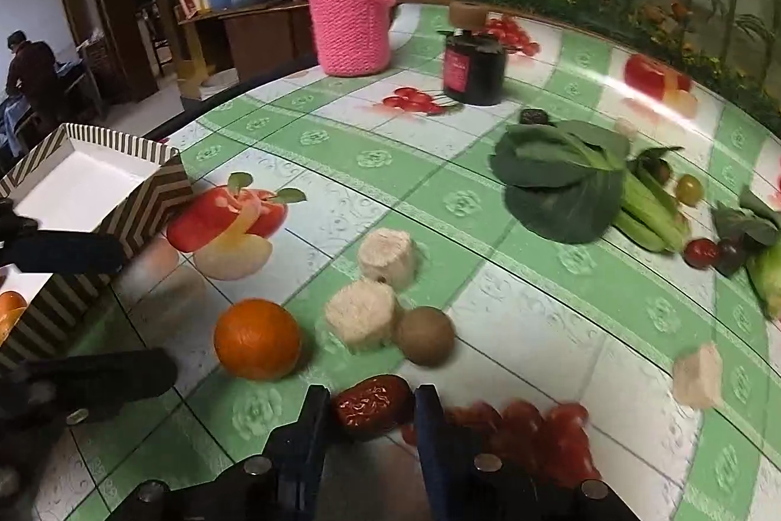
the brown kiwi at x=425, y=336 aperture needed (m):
0.023
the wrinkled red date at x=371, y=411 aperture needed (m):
0.027
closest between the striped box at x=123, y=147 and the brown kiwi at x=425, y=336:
brown kiwi
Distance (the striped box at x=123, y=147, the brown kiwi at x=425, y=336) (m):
0.259
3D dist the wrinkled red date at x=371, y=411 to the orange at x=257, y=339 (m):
0.045
